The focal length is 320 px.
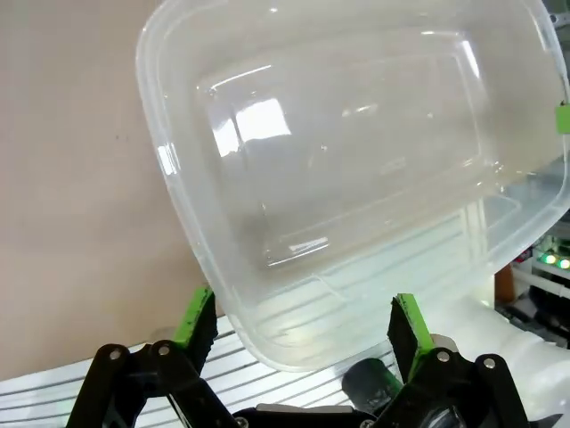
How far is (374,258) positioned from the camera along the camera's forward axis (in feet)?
0.903

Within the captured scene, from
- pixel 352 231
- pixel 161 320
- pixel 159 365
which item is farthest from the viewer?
pixel 352 231

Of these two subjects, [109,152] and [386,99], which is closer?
[109,152]

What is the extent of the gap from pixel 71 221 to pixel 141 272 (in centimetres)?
6.8

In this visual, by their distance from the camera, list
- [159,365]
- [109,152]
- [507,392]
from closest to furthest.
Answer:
[507,392] → [159,365] → [109,152]

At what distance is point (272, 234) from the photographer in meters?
0.251

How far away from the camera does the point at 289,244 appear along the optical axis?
0.839 ft

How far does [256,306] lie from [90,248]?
140 mm

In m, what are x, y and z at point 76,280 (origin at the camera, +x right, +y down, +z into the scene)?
(-0.166, 0.049, 0.216)

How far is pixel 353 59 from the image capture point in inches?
9.46

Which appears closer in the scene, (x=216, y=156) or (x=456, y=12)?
(x=216, y=156)

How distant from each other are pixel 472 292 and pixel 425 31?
1.419 ft

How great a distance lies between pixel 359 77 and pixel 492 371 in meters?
0.234

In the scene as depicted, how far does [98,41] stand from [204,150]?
0.404 feet

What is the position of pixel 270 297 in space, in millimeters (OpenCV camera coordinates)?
(-12, 64, 257)

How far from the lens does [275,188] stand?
9.65 inches

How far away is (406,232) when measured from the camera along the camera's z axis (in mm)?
280

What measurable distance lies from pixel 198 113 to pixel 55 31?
0.473 ft

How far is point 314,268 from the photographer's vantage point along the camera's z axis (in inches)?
10.43

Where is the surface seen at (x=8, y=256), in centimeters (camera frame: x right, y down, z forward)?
(-23.0, 3.1, 19.6)

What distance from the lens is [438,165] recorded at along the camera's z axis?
0.280 m

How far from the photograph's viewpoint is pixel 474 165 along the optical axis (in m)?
0.292

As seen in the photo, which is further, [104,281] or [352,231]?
[352,231]
